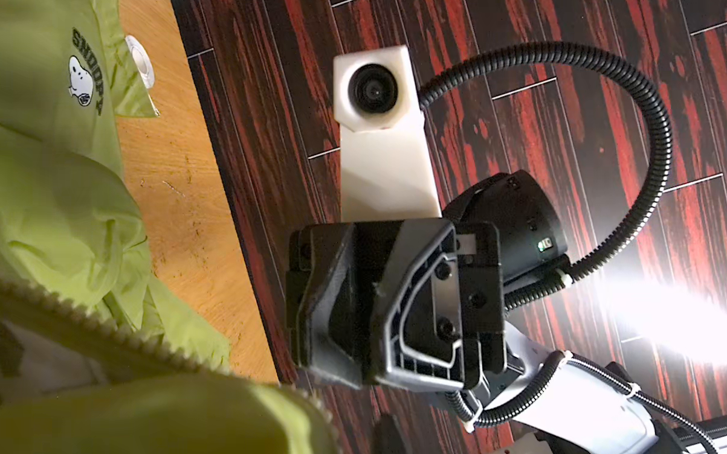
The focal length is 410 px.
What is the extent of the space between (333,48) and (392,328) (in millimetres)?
669

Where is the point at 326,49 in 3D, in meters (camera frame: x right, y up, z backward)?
(-0.066, 0.295, -0.706)

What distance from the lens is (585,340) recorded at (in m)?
0.77

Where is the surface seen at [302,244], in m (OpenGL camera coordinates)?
(-0.028, -0.007, -0.186)

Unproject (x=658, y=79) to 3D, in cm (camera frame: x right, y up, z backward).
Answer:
(49.7, 23.6, -71.0)

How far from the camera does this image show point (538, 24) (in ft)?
2.31

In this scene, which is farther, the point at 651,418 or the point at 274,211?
the point at 274,211

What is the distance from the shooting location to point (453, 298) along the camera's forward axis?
166mm

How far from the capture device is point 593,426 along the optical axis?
14.85 inches

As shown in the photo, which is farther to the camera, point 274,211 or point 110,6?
point 274,211

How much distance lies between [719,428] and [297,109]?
928mm

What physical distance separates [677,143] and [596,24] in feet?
0.78

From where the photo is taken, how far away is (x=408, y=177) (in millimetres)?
191

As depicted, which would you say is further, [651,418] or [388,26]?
[388,26]

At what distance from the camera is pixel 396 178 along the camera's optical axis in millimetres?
191

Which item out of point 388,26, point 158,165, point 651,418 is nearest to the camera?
point 651,418

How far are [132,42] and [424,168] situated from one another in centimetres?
39.8

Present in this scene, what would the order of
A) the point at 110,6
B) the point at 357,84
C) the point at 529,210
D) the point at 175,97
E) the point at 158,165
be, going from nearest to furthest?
the point at 357,84 → the point at 529,210 → the point at 110,6 → the point at 158,165 → the point at 175,97

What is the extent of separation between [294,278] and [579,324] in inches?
28.47

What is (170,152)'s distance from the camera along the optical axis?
514mm

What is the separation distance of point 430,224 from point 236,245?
0.56m

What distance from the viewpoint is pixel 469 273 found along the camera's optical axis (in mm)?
184

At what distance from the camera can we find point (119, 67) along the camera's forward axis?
0.36 metres
